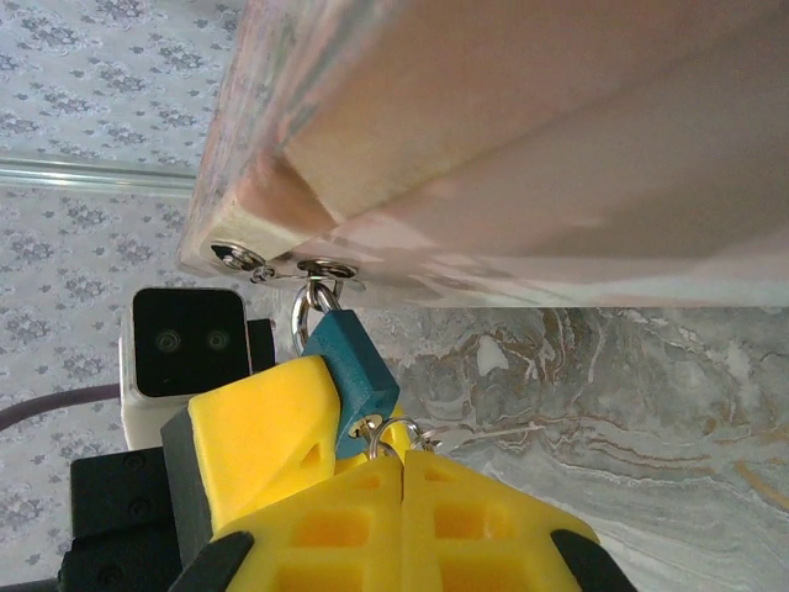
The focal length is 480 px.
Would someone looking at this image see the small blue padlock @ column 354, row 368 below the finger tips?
no
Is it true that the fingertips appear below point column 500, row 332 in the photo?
yes
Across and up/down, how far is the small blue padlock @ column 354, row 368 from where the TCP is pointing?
left by 1.0 cm; up by 1.4 cm
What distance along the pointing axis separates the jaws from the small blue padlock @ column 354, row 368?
1.7 cm
